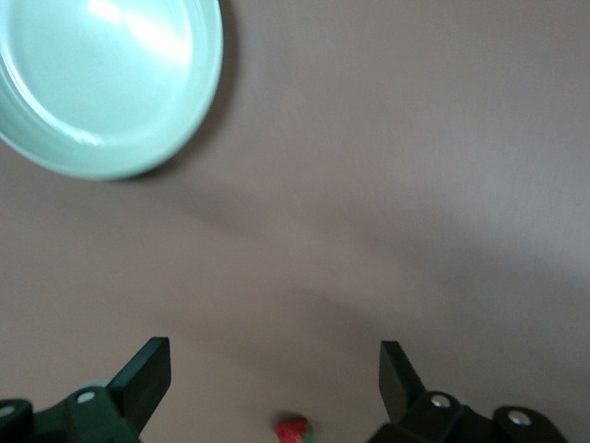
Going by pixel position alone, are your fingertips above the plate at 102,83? No.
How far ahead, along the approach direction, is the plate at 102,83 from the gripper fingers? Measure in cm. 12.0 cm.
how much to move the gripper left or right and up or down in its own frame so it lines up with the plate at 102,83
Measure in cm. 13.9 cm left, 16.0 cm up.
